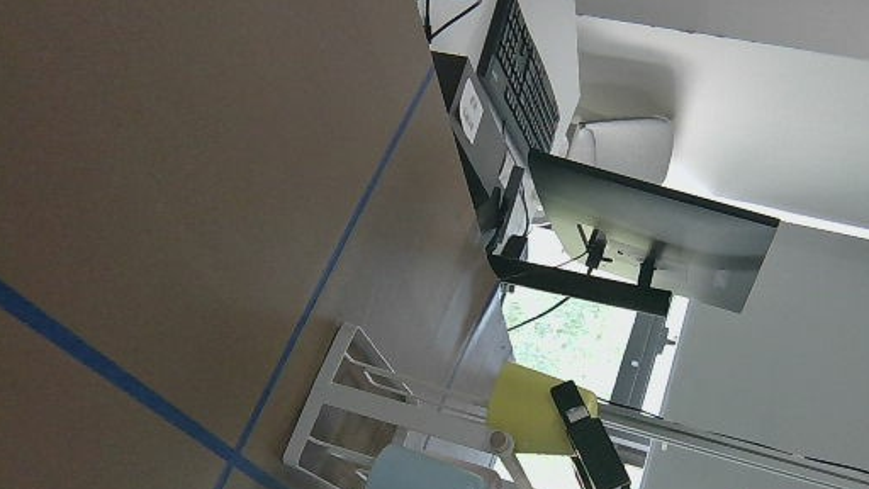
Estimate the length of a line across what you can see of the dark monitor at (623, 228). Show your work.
Physical size ~ 31.0 cm
Opposite edges: (544, 206), (760, 266)
Size in the image = sqrt((760 - 544)**2 + (266 - 206)**2) = 224 px
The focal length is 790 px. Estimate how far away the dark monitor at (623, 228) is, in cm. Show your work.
Distance = focal length * physical size / size in the image = 790 * 31.0 / 224 = 109.3 cm
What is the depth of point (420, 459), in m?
0.635
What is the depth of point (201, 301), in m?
0.499
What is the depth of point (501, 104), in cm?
120.6
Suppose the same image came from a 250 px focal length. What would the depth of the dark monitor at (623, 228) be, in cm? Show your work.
Distance = focal length * physical size / size in the image = 250 * 31.0 / 224 = 34.6 cm
